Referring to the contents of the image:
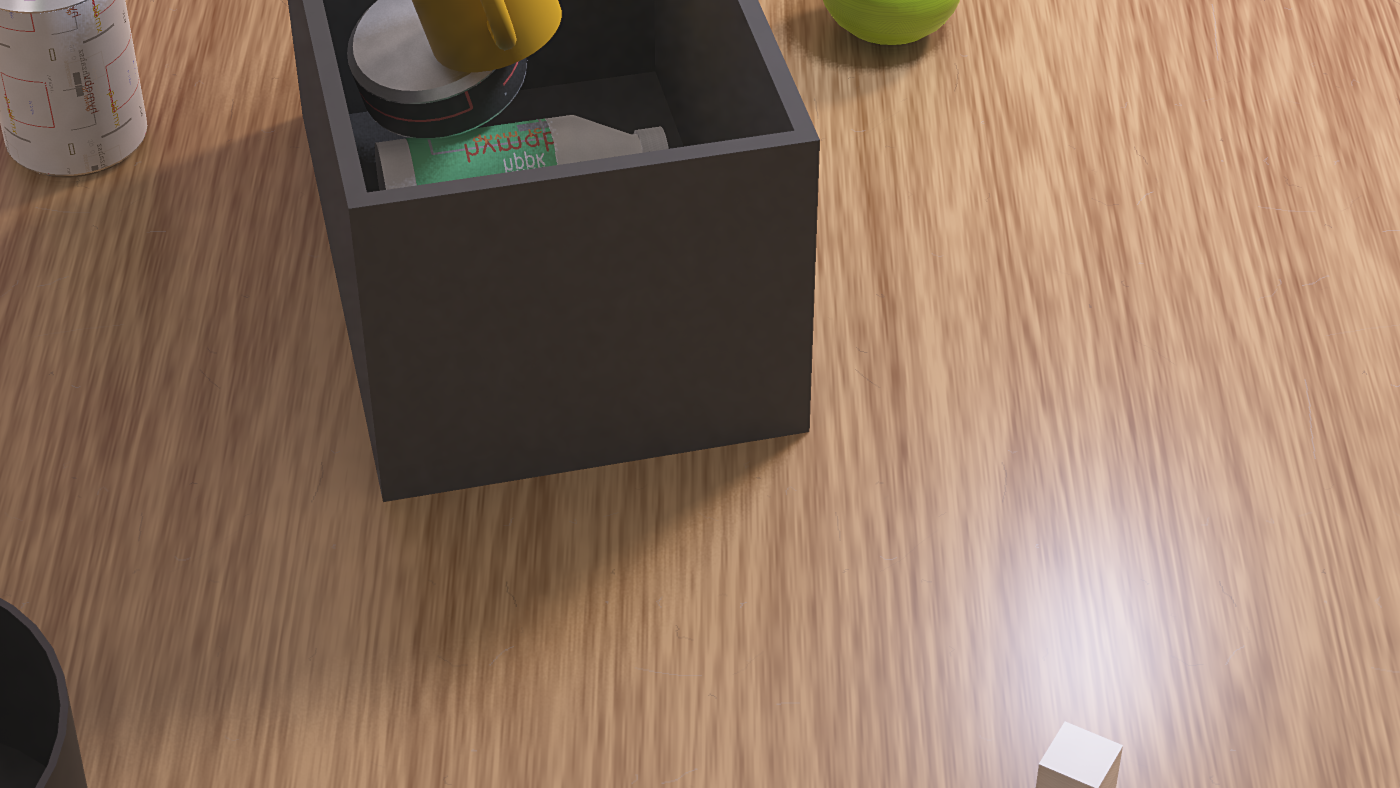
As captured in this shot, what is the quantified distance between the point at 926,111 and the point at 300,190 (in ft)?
1.096

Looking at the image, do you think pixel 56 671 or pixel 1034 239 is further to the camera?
pixel 1034 239

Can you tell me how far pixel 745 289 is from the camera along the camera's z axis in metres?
1.164

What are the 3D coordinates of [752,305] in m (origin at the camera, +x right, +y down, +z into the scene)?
(0.023, -0.039, 1.172)

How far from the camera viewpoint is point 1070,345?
127.7cm

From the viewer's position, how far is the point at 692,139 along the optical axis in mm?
1361

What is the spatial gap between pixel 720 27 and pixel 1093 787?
1.343 feet

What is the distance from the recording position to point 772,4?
149.0 centimetres

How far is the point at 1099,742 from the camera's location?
1063mm

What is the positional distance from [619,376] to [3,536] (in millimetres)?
285

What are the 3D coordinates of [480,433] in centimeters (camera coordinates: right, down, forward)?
(-9.8, 1.8, 118.5)

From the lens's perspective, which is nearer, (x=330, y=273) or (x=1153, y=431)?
(x=1153, y=431)

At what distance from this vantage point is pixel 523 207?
110.5 cm

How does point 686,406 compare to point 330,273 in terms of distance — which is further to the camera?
point 330,273

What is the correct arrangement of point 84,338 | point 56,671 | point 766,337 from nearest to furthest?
point 56,671 < point 766,337 < point 84,338

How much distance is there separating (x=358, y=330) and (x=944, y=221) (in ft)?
1.094

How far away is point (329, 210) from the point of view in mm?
1268

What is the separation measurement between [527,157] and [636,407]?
0.170 metres

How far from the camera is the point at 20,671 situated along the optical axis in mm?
1046

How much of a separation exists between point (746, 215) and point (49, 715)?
35.5cm

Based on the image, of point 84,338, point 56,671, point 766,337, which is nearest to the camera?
point 56,671

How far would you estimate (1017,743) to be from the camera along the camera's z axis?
1.095 meters

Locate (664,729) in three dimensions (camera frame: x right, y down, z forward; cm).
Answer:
(-1.5, 14.0, 110.1)
